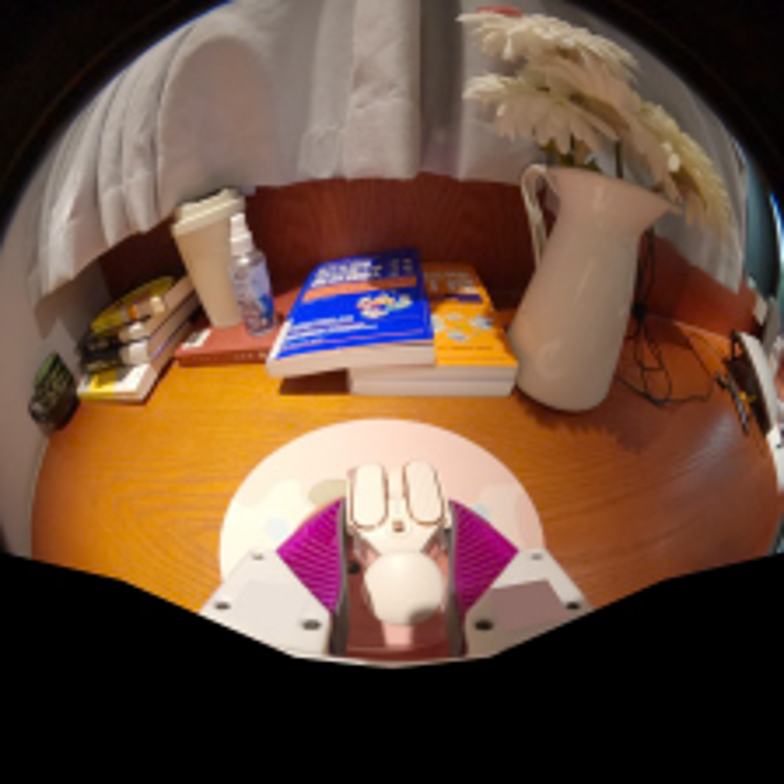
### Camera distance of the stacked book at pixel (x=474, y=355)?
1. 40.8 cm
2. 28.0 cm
2

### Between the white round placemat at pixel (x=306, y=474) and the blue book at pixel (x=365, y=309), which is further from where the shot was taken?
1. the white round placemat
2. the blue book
2

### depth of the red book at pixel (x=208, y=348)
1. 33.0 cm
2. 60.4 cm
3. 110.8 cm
1

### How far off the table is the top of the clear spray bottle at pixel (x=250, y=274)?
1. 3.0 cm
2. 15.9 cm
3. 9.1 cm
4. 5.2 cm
2

